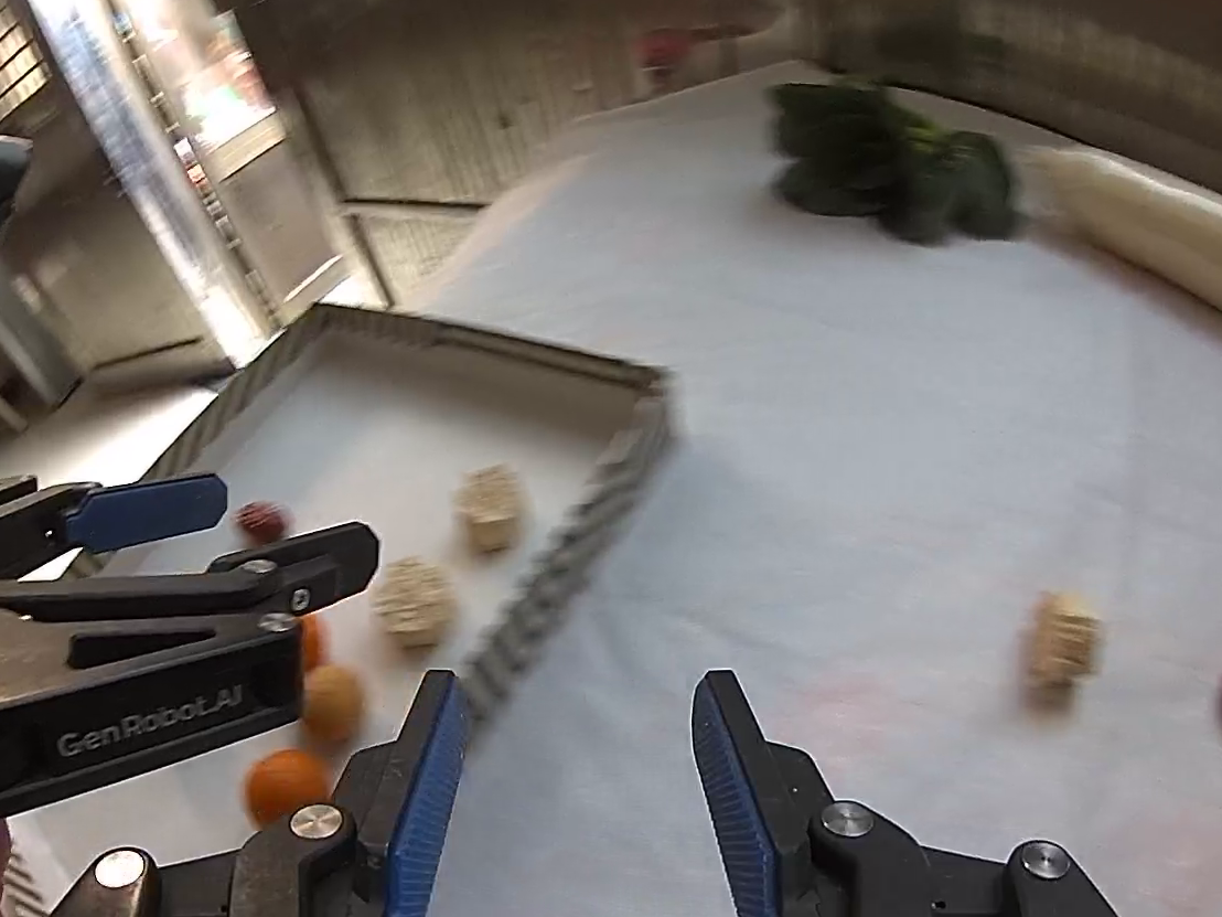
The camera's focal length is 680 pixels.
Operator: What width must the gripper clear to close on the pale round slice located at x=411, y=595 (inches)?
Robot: 1.2 inches
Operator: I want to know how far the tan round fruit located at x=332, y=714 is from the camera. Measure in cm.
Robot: 21.8 centimetres
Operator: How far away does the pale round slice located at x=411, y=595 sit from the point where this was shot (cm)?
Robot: 24.2 centimetres
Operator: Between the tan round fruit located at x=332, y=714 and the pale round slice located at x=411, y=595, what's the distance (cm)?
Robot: 5.2 centimetres
